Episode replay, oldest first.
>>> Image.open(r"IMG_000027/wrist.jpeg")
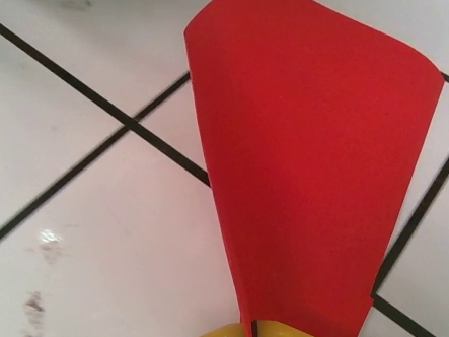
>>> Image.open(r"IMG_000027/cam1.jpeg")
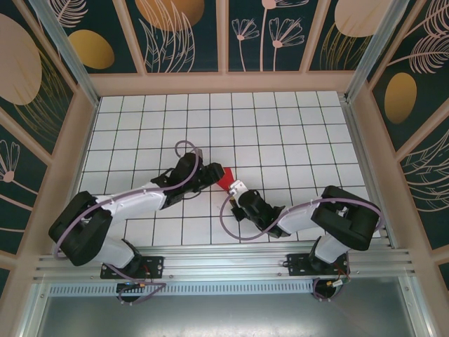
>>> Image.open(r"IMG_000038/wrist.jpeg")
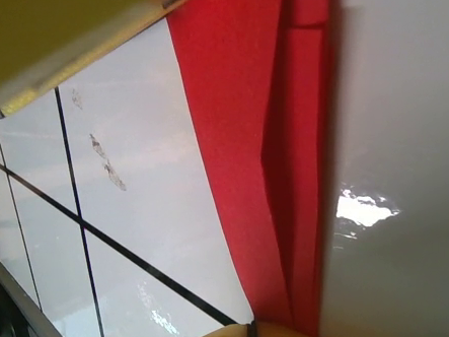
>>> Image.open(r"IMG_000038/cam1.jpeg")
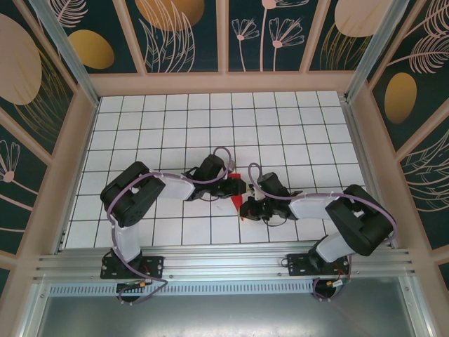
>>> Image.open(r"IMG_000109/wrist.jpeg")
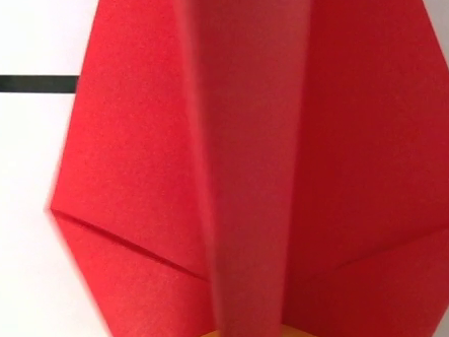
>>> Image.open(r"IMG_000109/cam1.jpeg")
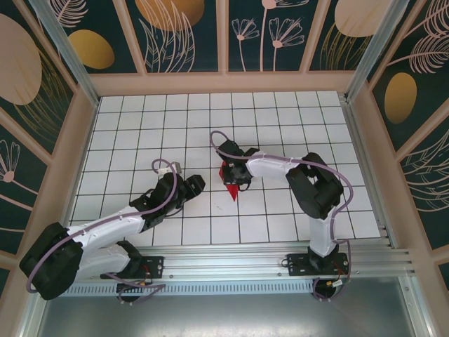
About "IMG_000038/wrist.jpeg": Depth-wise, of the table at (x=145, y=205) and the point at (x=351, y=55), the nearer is the point at (x=351, y=55).
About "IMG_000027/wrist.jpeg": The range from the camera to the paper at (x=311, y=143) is 14.1 centimetres.
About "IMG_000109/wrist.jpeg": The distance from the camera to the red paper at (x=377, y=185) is 7.9 centimetres.
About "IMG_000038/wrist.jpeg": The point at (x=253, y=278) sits 8.4 centimetres from the camera.
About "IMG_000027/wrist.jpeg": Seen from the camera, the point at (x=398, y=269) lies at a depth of 12.0 centimetres.
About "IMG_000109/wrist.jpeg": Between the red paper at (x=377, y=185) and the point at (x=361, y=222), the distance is 0.8 centimetres.
